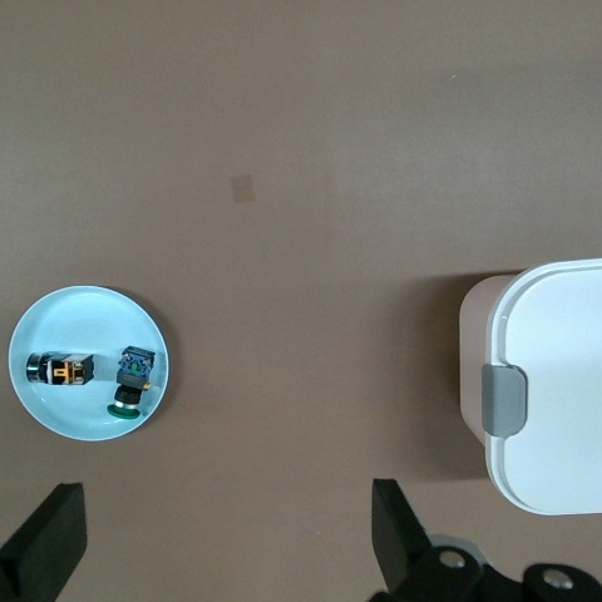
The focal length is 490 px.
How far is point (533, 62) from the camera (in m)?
0.536
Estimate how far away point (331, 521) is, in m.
0.606
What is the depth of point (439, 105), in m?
0.542
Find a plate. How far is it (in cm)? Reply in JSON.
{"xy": [95, 320], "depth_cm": 56.9}
